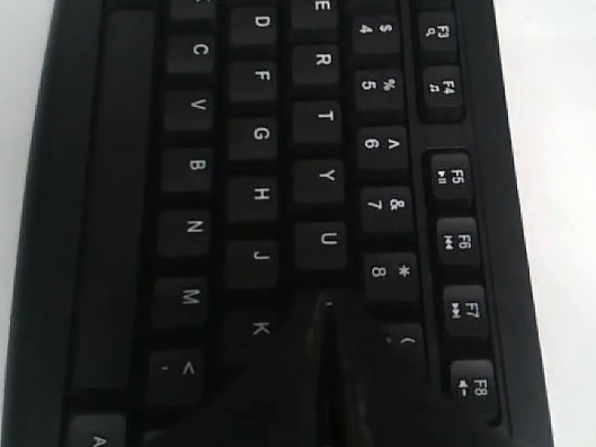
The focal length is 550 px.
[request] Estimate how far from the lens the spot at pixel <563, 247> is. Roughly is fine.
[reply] approx. 17cm
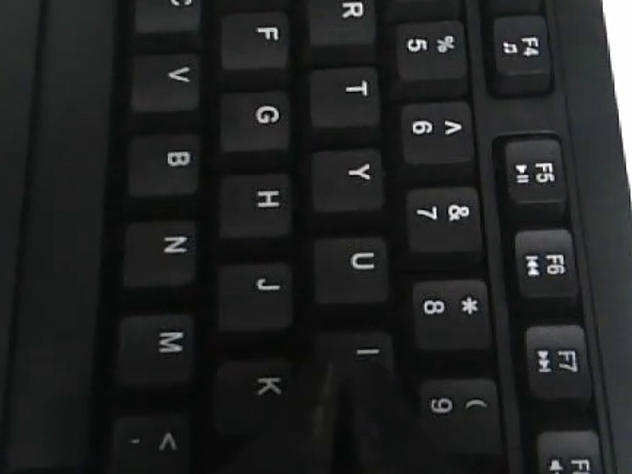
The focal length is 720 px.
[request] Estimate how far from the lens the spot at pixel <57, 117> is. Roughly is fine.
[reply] approx. 16cm
